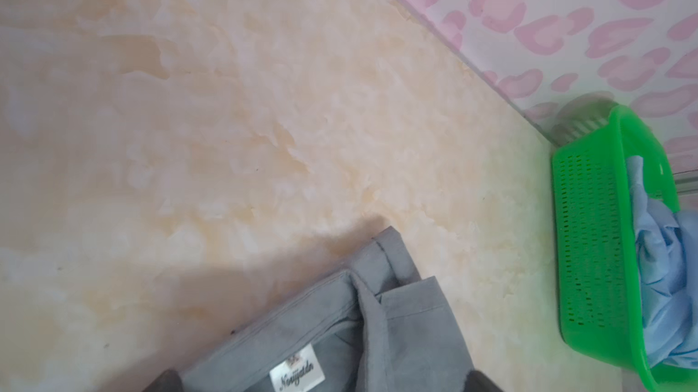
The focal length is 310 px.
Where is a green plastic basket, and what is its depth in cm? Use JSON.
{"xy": [600, 287], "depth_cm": 41.3}
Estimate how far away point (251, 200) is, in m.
0.239
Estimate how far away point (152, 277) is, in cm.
19.8
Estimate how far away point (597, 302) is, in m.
0.414
